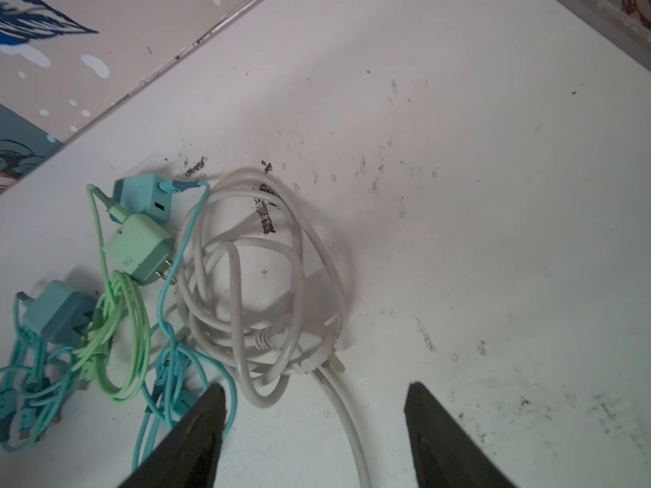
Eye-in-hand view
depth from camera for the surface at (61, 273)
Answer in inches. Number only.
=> 11.0
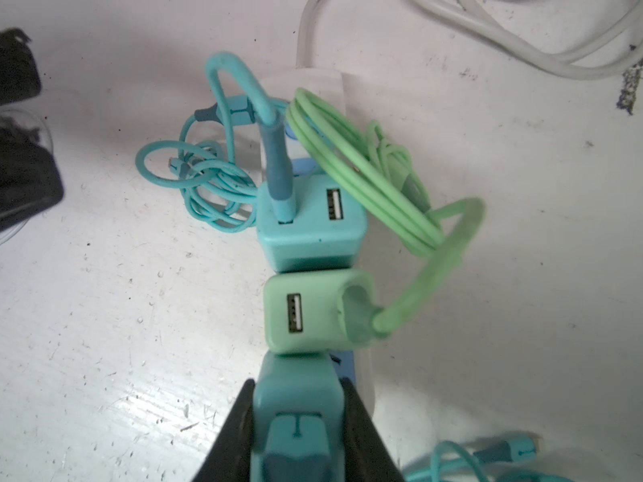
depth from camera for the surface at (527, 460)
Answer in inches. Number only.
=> 6.0
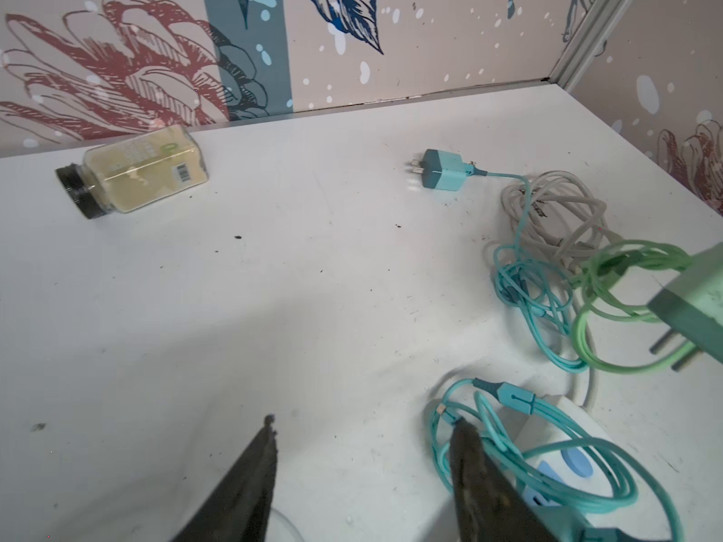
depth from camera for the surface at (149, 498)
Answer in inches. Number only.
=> 7.2
